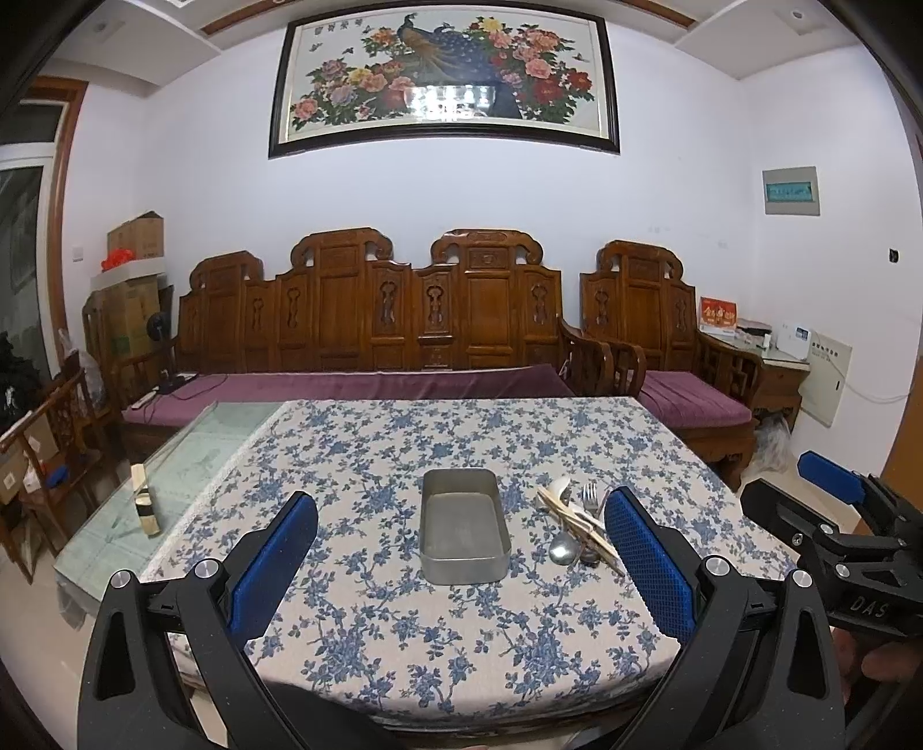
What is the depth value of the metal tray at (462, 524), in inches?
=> Its depth is about 21.4 inches.
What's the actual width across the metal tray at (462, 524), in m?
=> 0.136 metres, roughly.
